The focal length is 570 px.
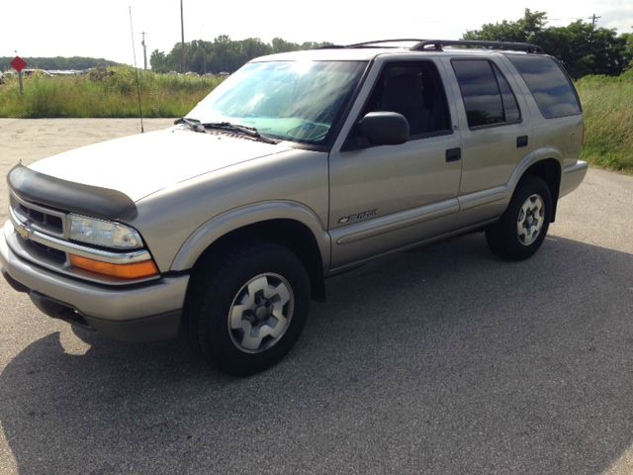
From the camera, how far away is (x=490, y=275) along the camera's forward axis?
194 inches

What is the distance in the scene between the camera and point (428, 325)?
13.0 ft

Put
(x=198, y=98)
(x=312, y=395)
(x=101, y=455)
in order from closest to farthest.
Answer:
(x=101, y=455), (x=312, y=395), (x=198, y=98)

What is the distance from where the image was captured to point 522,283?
4.75m

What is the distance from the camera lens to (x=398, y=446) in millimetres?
2674

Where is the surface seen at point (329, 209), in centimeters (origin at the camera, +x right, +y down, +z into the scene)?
(8, -17, 343)

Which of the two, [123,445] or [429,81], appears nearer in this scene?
[123,445]

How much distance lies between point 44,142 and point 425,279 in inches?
432

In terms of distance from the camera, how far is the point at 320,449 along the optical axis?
2.65 metres

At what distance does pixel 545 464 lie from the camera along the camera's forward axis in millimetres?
2578

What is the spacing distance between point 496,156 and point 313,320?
6.62 ft

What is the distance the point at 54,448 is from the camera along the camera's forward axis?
262cm

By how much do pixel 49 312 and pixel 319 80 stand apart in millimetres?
2167

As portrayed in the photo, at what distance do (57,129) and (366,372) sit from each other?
14933 mm

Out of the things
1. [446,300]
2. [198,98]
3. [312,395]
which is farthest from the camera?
[198,98]

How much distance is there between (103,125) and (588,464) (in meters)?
17.1

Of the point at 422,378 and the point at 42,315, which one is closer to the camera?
the point at 422,378

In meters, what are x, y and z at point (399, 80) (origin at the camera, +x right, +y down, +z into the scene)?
(0.57, -1.09, 3.92)

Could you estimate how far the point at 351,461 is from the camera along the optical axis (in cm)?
257

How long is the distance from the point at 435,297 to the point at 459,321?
444 mm

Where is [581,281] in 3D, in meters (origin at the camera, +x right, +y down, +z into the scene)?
(2.26, 0.38, 4.82)

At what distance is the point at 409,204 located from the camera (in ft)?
13.0

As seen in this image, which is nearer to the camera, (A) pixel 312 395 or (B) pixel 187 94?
(A) pixel 312 395
